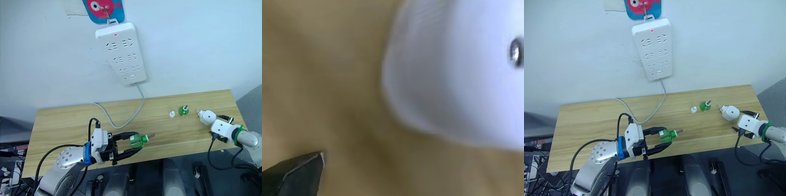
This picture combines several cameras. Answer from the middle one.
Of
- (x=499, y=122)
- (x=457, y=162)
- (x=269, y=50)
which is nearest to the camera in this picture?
(x=499, y=122)

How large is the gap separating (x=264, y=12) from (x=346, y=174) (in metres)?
0.06

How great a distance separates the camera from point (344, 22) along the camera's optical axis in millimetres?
107

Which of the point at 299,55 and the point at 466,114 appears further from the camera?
the point at 299,55

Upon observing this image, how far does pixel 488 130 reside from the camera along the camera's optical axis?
0.256 ft

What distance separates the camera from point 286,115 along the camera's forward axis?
9.9 cm

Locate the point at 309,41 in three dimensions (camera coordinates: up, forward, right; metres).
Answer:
(0.017, 0.102, -0.025)

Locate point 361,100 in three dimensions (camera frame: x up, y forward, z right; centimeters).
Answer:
(-0.1, 10.8, -1.0)

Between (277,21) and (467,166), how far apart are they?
0.280 ft

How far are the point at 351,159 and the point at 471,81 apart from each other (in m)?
0.05

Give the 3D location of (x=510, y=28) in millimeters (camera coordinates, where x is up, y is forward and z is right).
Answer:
(17, 77, 28)

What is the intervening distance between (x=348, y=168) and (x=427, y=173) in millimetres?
31

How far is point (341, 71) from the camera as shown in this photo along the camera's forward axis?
10.5cm

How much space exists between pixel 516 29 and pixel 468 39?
0.047ft

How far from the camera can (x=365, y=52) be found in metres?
0.11

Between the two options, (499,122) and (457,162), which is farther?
(457,162)

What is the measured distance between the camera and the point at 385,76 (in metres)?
0.11

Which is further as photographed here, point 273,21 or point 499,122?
point 273,21

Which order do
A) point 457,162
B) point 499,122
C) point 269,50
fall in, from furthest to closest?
1. point 457,162
2. point 269,50
3. point 499,122

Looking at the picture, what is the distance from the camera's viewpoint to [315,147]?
0.334 ft

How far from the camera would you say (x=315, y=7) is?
4.05 inches

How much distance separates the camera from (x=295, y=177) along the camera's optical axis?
0.08 meters

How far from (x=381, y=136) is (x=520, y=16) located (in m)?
0.06
